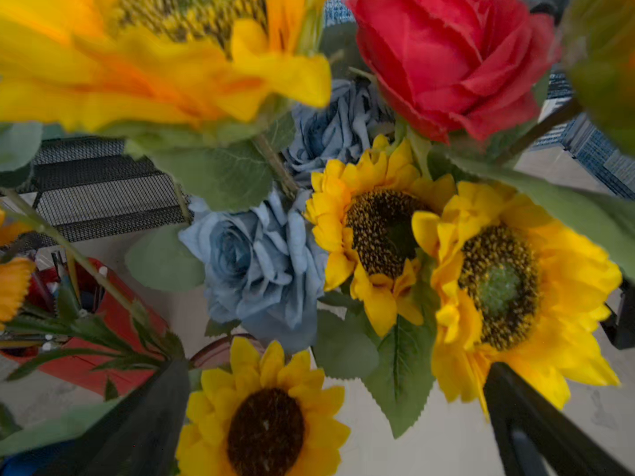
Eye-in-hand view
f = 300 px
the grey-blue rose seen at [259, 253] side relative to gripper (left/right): left
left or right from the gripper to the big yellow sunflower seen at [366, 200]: right
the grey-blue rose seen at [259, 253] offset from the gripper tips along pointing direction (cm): 4.4
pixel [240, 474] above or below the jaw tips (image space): below
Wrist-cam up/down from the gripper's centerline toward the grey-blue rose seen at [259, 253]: up
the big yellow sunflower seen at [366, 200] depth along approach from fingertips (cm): 8.3
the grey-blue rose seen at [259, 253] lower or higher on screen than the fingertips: higher
